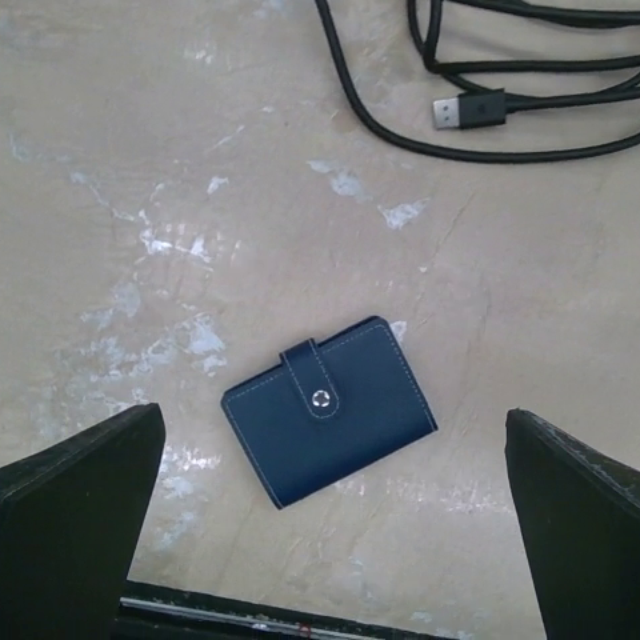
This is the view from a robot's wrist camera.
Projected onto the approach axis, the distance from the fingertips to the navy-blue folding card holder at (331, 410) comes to 3.8 inches.
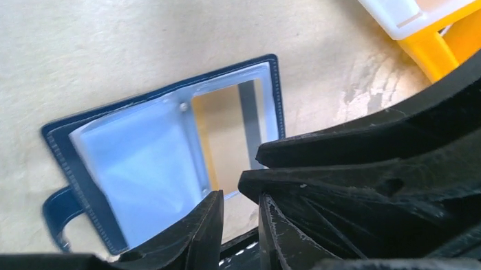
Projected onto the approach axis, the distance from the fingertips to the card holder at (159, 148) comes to 1.9 inches.
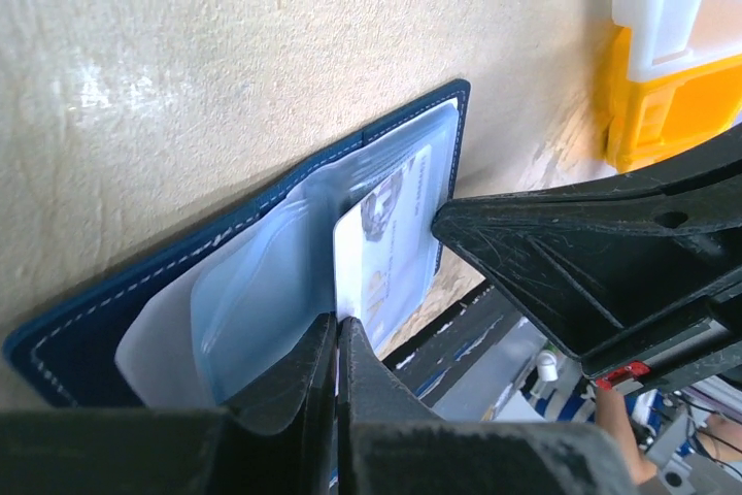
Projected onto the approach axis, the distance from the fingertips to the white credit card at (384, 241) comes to 1.2 inches.
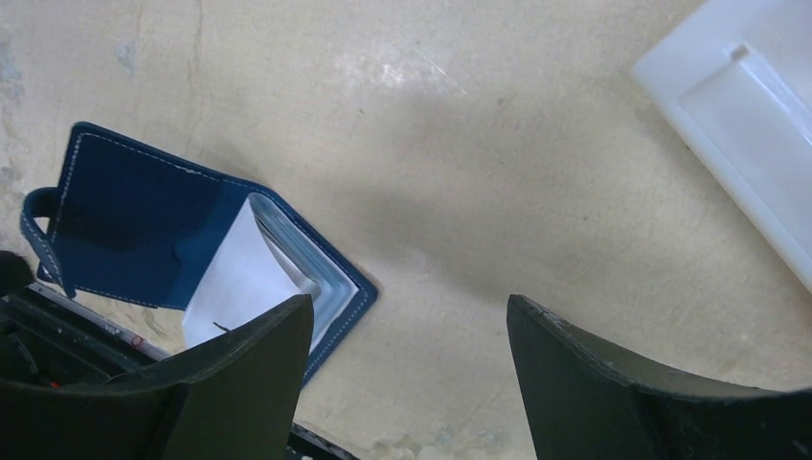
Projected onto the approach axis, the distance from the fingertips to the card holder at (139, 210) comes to 2.4 inches.
